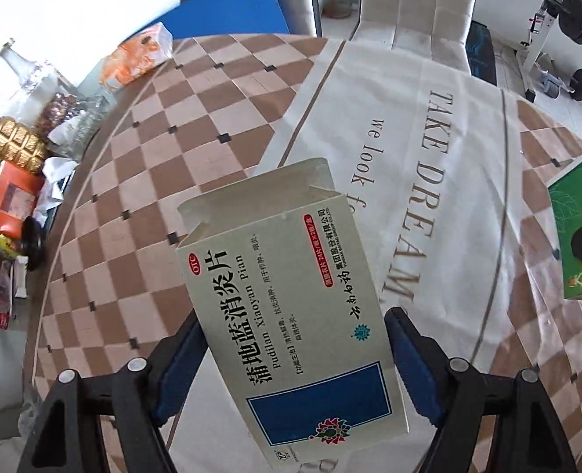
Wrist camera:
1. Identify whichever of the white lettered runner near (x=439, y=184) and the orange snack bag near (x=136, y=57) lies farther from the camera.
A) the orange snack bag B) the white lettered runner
A)
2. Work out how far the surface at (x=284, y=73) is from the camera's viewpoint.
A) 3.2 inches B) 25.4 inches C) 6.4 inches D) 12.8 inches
D)
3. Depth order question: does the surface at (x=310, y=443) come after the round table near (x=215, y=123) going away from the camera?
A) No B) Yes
A)
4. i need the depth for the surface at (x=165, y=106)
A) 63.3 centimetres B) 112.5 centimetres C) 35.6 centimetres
C)
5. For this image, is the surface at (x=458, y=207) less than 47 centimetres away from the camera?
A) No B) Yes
B)
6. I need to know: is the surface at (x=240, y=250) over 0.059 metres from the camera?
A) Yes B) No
A)
